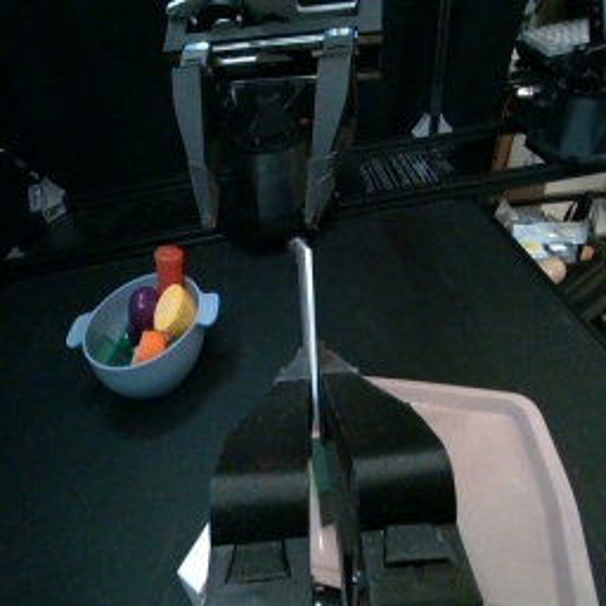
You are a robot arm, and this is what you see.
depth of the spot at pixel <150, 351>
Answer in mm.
381 millimeters
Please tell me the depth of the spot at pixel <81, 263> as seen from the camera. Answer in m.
0.602 meters
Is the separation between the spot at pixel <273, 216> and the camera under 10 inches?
No
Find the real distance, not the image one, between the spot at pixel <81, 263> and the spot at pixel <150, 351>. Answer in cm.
31.4 centimeters
